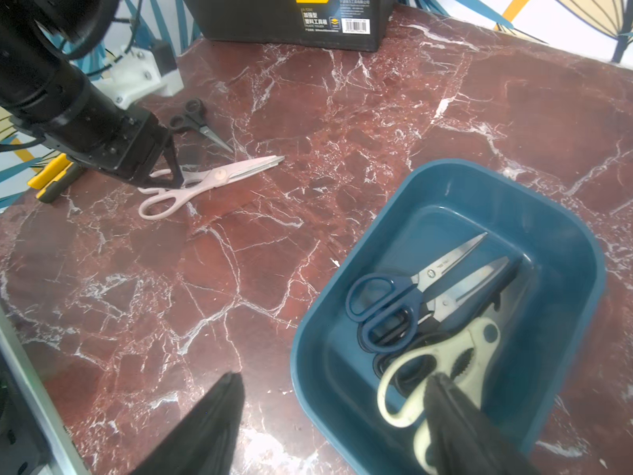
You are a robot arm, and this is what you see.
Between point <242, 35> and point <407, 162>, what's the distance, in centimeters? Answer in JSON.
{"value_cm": 36.7}
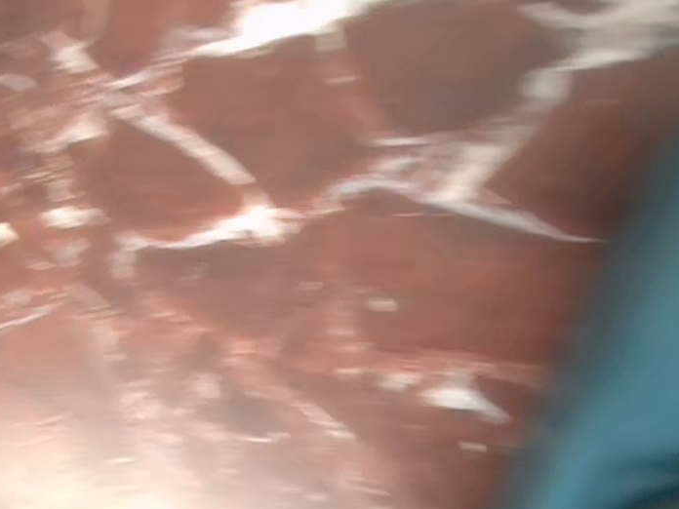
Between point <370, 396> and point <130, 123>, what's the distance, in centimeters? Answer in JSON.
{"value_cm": 12.7}
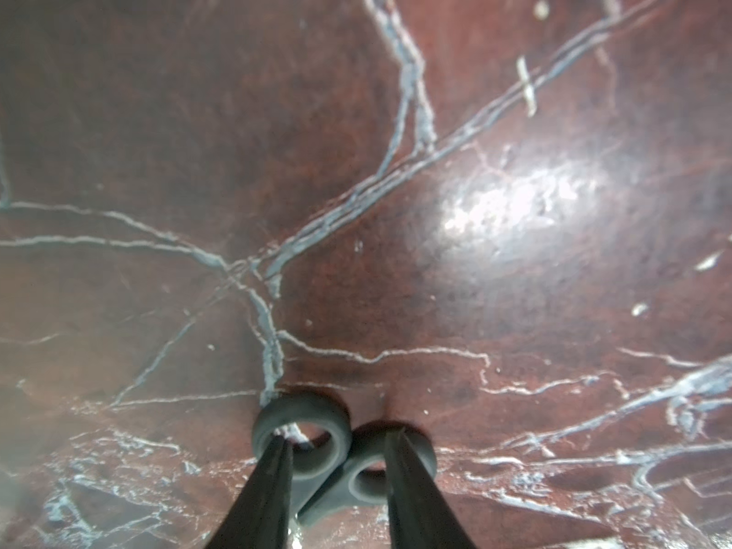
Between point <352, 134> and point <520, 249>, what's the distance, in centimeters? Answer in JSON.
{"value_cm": 4.4}
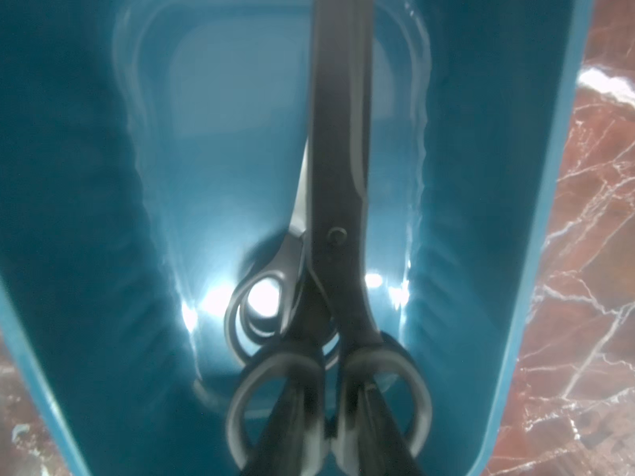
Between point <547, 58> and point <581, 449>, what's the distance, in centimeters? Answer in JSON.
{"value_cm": 33.1}
